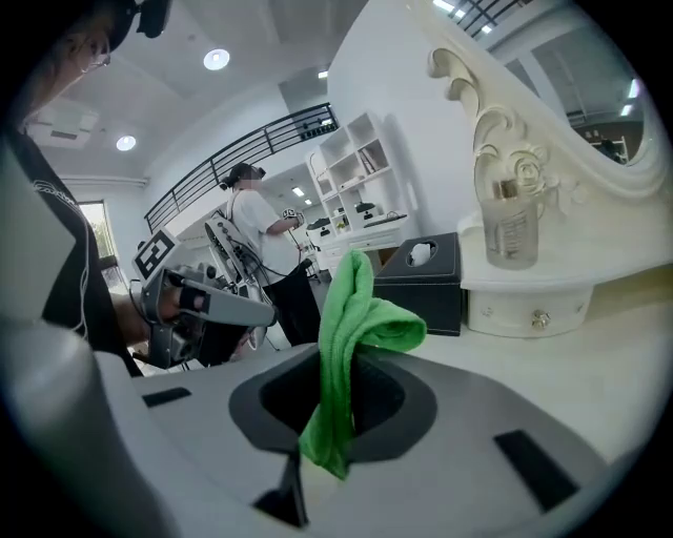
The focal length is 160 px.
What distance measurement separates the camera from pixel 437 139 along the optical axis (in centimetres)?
89.6

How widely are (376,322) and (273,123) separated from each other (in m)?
4.358

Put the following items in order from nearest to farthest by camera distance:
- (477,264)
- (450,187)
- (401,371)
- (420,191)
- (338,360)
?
(401,371) → (338,360) → (477,264) → (450,187) → (420,191)

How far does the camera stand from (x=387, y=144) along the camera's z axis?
128.8 cm

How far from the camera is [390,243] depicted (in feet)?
4.218

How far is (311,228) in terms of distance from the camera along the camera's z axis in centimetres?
252.2

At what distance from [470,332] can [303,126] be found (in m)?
4.123

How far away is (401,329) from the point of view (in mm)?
101

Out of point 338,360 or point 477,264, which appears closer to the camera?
point 338,360

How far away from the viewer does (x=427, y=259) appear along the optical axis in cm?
23.0

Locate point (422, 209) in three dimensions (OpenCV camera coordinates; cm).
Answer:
(89.7, -57.9, 146.6)

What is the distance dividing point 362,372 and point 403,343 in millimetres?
41

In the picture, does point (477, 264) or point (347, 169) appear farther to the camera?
point (347, 169)

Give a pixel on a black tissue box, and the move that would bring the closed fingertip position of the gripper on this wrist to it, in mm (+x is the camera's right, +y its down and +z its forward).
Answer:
[425,278], offset (119, -36, 75)

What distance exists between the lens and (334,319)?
0.298 ft

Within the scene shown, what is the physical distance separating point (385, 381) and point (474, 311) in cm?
18.1

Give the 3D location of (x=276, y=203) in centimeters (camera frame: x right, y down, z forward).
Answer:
(-166.7, -175.7, 413.8)

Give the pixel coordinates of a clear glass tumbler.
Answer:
[511, 234]

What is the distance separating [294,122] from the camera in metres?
2.693
